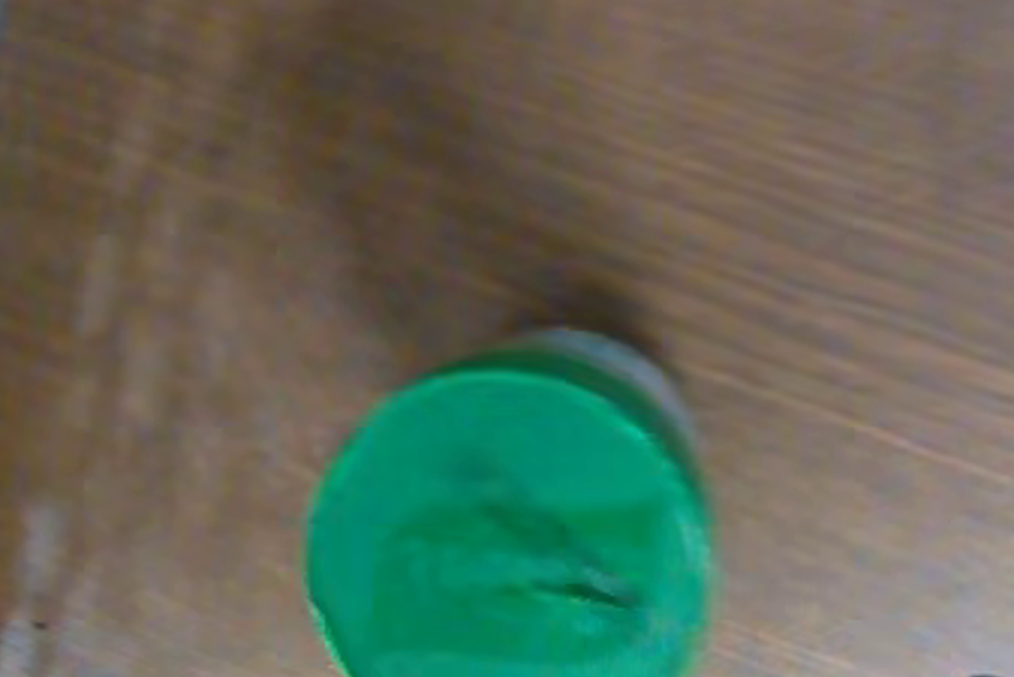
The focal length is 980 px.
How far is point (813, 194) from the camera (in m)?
0.216
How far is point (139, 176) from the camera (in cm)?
25.1
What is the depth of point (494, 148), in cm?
23.0
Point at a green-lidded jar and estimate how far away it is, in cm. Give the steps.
Pixel: (513, 570)
Edge pixels: (322, 632), (702, 490)
Size in pixels = √((702 − 322)² + (632 − 490)²) = 406 px
Physical size ≈ 6.6 cm
Distance from the camera = focal length × physical size ÷ size in pixels = 980 × 6.6 ÷ 406 = 15.9 cm
